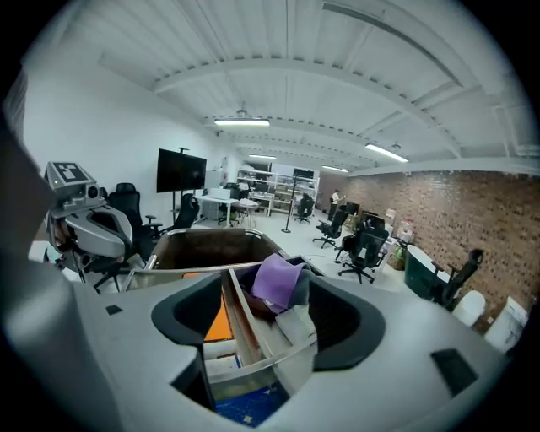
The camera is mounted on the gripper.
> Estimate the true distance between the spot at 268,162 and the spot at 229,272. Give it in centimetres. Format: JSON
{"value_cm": 522.6}
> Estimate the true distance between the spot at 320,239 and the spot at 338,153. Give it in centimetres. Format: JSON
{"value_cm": 295.0}
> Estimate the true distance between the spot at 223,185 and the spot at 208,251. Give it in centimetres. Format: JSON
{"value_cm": 332.1}
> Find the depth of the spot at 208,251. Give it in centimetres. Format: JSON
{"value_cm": 56.3}
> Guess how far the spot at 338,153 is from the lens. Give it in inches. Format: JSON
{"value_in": 147.5}
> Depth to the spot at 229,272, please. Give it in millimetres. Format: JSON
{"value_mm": 273}
